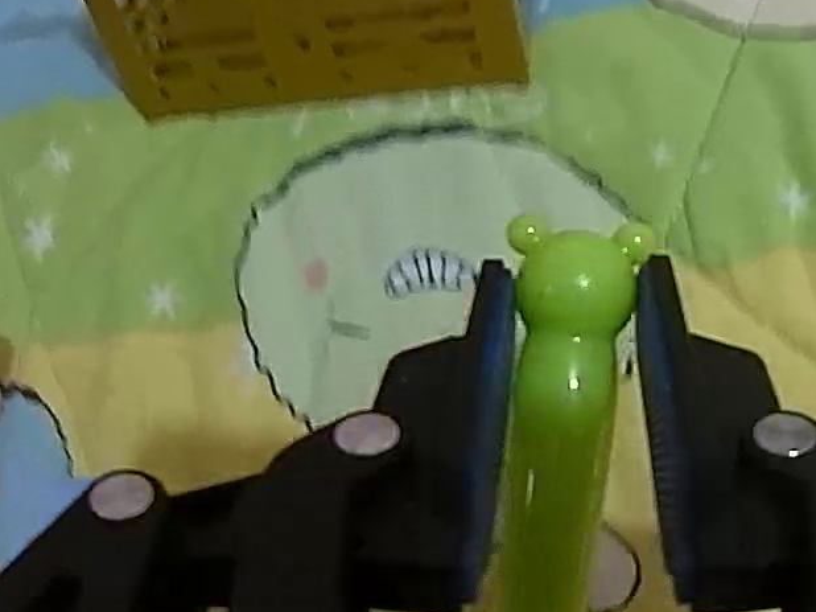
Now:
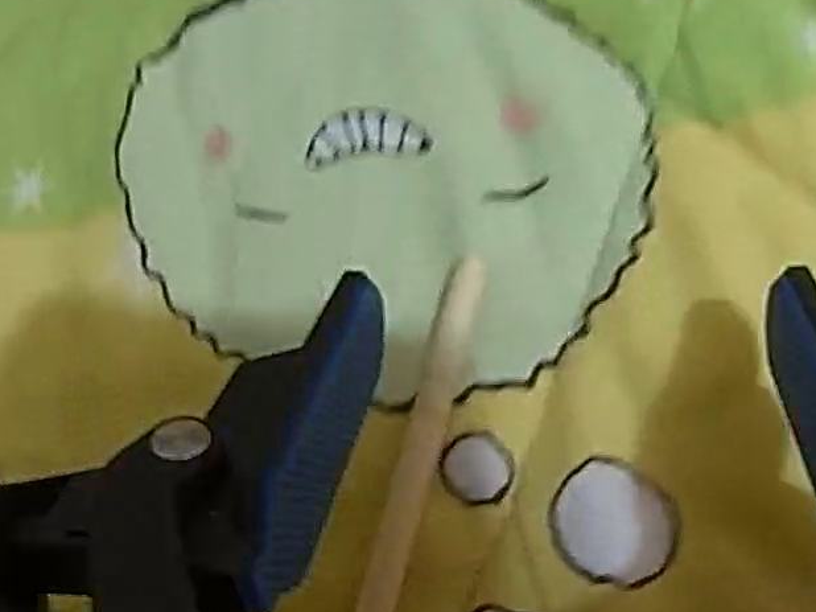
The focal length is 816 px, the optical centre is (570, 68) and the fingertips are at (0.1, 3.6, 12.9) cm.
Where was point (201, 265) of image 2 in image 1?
[301, 366]
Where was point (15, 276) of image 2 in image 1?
[151, 366]
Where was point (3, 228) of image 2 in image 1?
[142, 328]
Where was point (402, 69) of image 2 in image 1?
[461, 219]
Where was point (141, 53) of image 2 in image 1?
[255, 195]
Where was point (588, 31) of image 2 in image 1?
[611, 192]
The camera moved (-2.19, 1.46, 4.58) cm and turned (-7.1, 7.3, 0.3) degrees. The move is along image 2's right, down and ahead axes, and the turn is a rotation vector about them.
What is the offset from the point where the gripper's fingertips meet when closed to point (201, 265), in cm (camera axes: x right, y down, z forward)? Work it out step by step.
Match in image 1: (301, 366)
Lens distortion: too large to triangulate
Depth ≈ 14.5 cm
Right of the camera ≈ -7.2 cm
Down from the camera ≈ 3.9 cm
From the fingertips = (right, down, depth) - fingertips = (-7.2, 3.9, 14.5) - (0.1, 3.6, 12.9) = (-7.3, 0.3, 1.6) cm
Would the fingertips close on that exact spot? no
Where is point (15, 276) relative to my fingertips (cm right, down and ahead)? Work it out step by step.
Match in image 1: (151, 366)
Lens distortion: too large to triangulate
Depth ≈ 14.1 cm
Right of the camera ≈ -11.9 cm
Down from the camera ≈ 4.5 cm
From the fingertips = (right, down, depth) - fingertips = (-11.9, 4.5, 14.1) - (0.1, 3.6, 12.9) = (-12.0, 0.9, 1.2) cm
Would the fingertips close on that exact spot? no
